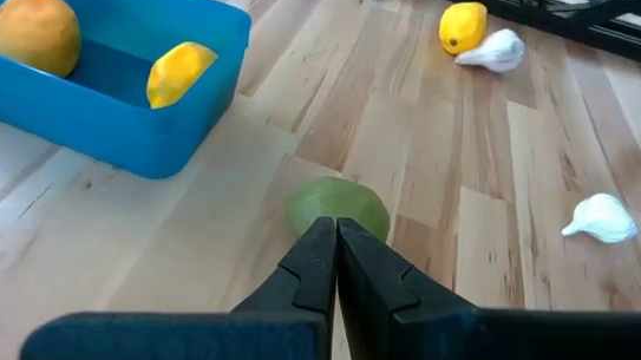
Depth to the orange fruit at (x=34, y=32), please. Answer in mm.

242 mm

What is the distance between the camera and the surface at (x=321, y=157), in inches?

11.2 in

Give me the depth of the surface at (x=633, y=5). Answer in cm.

47.9 cm

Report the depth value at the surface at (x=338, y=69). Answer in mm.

364 mm

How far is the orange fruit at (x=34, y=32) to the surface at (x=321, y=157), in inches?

8.4 in

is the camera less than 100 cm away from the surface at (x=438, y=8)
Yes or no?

yes

